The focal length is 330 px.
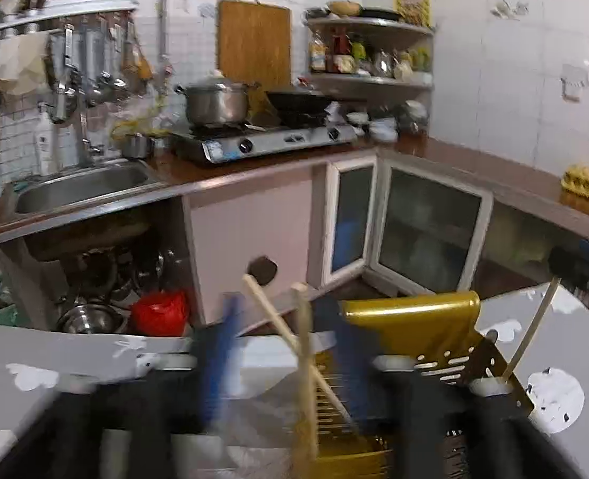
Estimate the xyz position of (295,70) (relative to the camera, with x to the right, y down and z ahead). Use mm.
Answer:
(10, -931, 1651)

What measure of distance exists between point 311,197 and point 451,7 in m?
1.39

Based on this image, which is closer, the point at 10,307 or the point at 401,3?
the point at 10,307

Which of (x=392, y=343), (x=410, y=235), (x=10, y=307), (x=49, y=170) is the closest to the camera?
(x=392, y=343)

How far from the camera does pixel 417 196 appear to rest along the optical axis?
1.37 m

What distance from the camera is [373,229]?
1587 mm

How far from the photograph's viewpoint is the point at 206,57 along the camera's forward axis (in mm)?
1308

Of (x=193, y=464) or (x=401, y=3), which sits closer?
(x=193, y=464)

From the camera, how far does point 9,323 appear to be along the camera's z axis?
2.495 feet

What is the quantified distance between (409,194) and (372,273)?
48.0 cm

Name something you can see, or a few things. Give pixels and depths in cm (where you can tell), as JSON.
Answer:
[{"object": "clear plastic bag", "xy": [239, 467]}, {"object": "gold perforated utensil holder", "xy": [409, 327], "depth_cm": 20.1}]

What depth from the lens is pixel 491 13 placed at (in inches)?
46.81

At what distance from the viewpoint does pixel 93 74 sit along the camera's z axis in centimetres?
98.6

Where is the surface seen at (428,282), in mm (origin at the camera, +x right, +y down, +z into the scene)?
(634, 210, 1459)

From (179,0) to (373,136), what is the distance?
1.15 metres

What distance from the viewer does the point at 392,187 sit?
145.3 centimetres

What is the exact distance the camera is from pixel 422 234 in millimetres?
1422

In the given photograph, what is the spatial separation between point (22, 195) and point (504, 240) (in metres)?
1.78
